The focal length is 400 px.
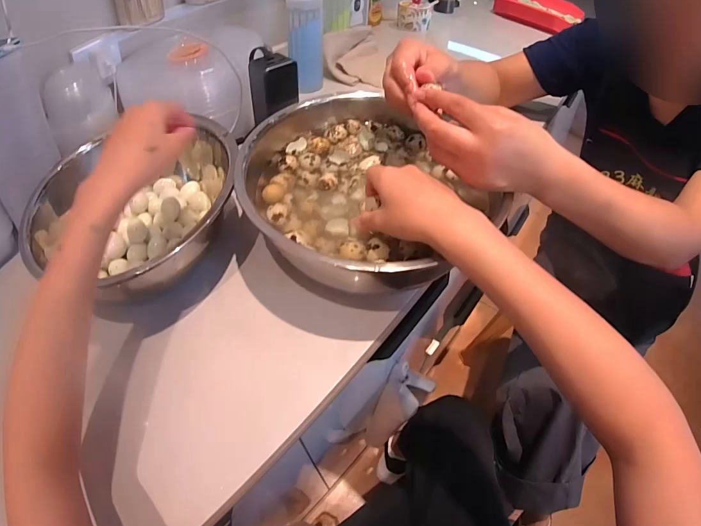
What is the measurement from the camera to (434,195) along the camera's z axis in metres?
0.30

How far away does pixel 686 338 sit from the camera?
1.15 meters

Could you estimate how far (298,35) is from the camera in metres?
0.57

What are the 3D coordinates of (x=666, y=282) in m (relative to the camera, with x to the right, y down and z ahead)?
(0.578, 0.051, 0.553)

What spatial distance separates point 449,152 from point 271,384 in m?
0.26

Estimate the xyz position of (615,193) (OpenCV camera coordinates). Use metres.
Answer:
(0.264, -0.065, 0.325)

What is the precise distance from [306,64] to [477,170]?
42.7 centimetres

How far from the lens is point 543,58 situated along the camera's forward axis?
544 millimetres

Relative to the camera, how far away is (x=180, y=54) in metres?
0.51

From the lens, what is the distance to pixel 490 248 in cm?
26.5

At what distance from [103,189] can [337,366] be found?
24.6 cm

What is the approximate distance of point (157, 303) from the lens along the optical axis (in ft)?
1.26

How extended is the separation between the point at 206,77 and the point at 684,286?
0.94 meters

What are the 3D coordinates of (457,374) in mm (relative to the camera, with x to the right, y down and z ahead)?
(332, 358, 1179)

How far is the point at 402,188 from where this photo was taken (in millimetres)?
318

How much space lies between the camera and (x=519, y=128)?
11.50 inches
